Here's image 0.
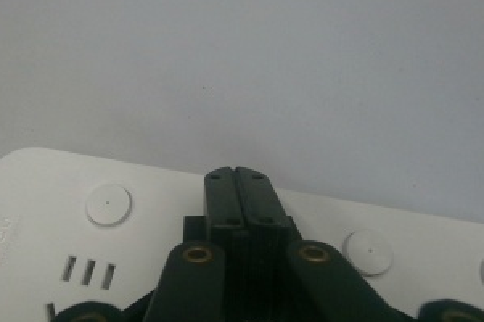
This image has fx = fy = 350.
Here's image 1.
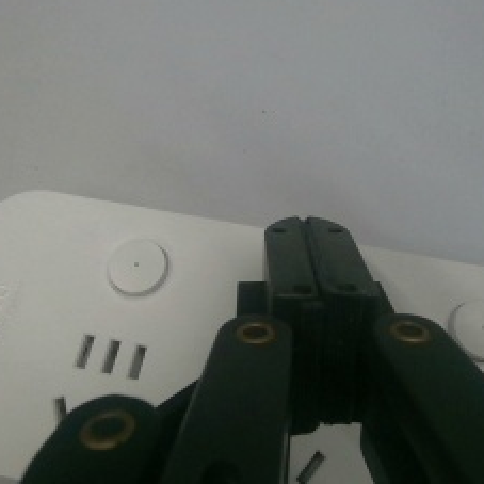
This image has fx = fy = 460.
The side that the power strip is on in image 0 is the left.
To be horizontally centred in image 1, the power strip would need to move right.
